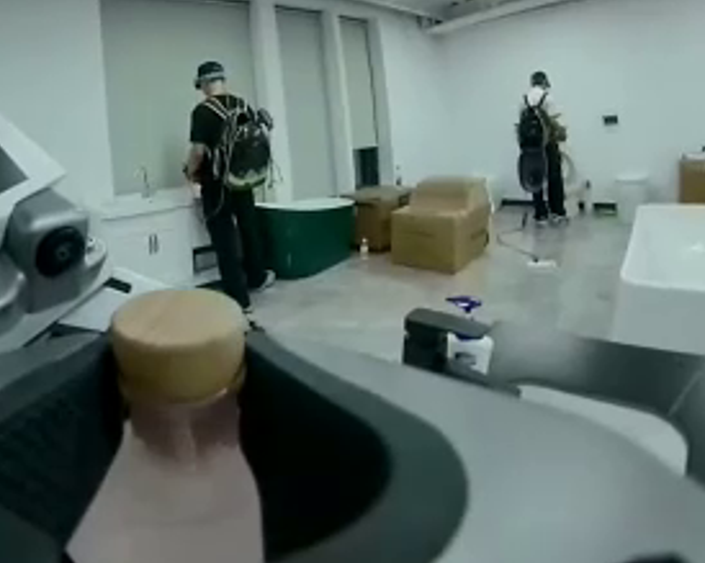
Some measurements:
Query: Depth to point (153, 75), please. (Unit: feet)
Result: 8.6
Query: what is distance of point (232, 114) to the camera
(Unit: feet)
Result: 7.3
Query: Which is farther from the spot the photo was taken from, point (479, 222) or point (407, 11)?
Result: point (407, 11)
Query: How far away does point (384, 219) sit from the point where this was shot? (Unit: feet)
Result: 13.0
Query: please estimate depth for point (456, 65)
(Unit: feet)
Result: 17.6
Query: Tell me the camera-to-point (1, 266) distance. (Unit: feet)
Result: 0.3
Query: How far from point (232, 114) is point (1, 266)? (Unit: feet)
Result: 8.1
